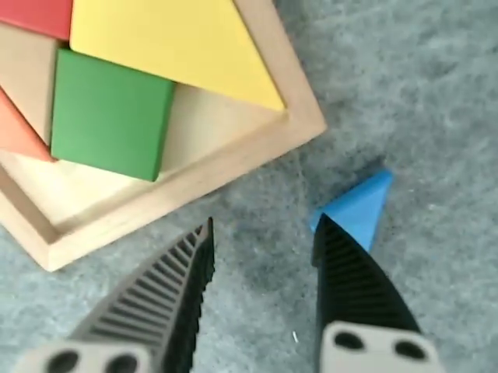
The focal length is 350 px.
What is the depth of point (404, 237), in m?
0.145
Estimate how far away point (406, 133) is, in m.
0.128
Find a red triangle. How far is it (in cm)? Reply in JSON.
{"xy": [19, 139], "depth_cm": 12.2}
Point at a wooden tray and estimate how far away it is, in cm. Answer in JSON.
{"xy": [64, 209], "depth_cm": 14.0}
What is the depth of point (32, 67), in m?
0.112
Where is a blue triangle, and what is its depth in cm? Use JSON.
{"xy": [356, 210], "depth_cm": 13.1}
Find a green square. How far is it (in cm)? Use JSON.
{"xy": [111, 108], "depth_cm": 11.6}
